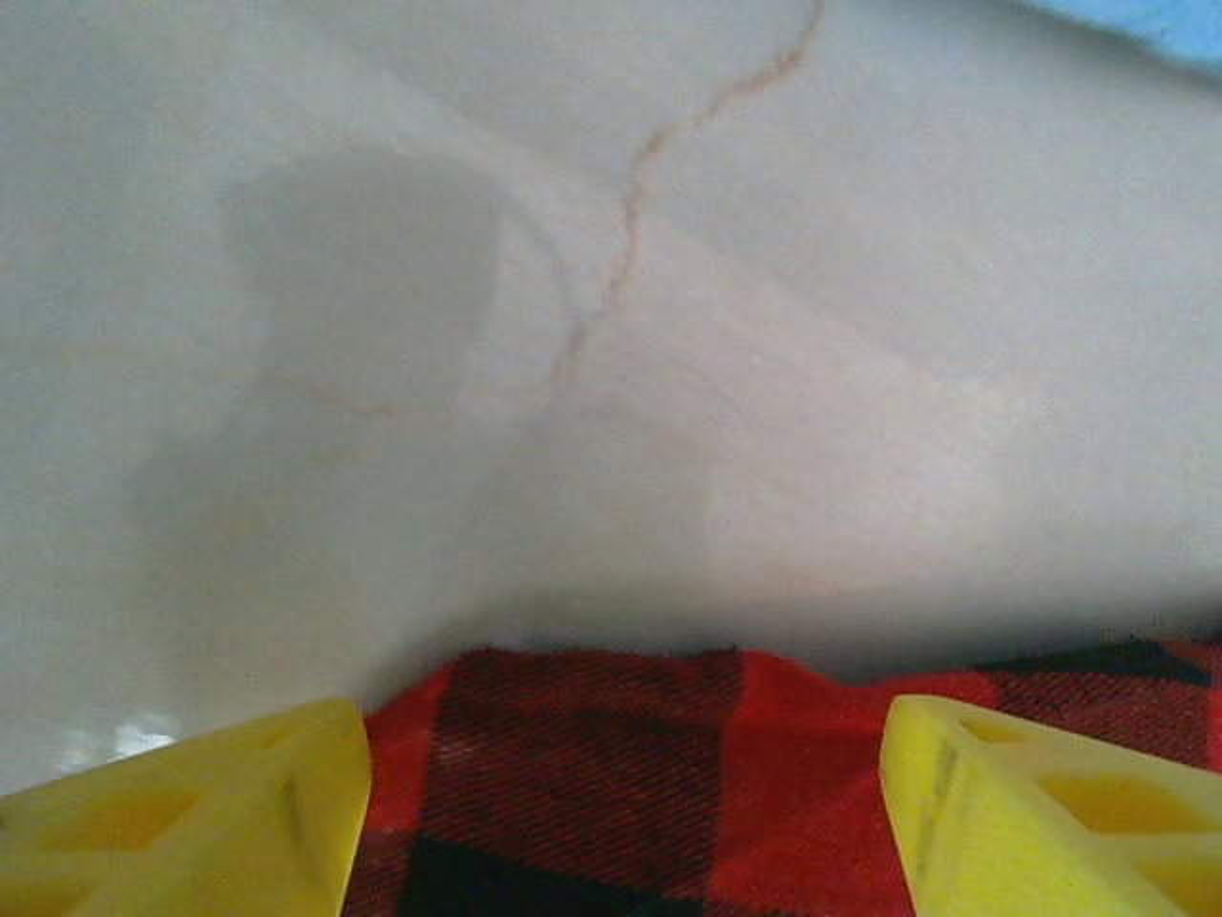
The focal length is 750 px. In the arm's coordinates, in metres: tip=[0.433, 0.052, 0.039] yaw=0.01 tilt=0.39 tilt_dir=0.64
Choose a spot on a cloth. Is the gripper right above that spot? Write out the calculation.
Cloth: pixel (566, 784)
Where the gripper would land: (592, 681)
Error right in the image: about -0.006 m
Error up in the image: about -0.012 m
Image right, in the arm's axes = (cos(yaw), sin(yaw)) = (cos(0.01), sin(0.01)) = (1.000, 0.010)
Image up, in the arm's axes = (-sin(yaw), cos(yaw)) = (-0.010, 1.000)
Move = error right * image right + error up * image up = -0.006 * (1.000, 0.010) + (-0.012) * (-0.010, 1.000) = (-0.006, -0.012) m
New position = tip + move = (0.433, 0.052) + (-0.006, -0.012) = (0.427, 0.040) m
Distance to move = sqrt((-0.006)^2 + (-0.012)^2) = 0.013 m
Lined up (within 0.02 m)? 0.013 < 0.02, so yes
